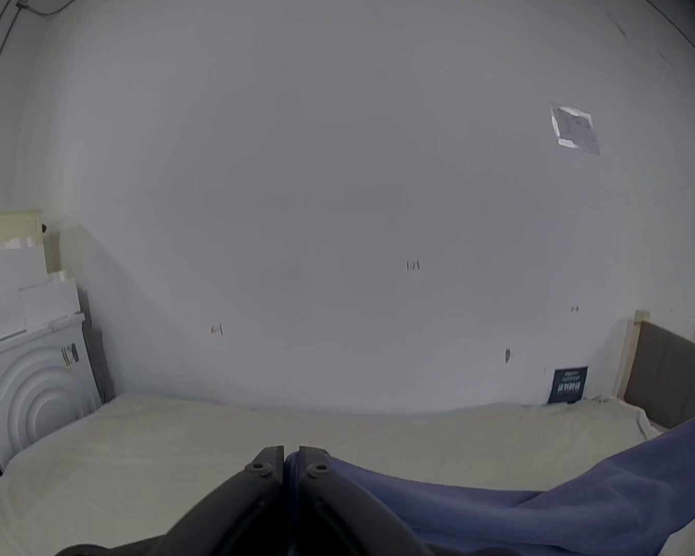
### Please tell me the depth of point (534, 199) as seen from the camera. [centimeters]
81.1 centimeters.

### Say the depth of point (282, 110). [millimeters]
828 millimeters.

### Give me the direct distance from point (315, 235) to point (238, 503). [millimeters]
829 millimeters.

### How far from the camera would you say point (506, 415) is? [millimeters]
788 millimeters.

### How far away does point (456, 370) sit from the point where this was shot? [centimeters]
87.3 centimeters.

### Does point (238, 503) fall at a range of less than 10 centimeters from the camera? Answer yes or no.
Yes.

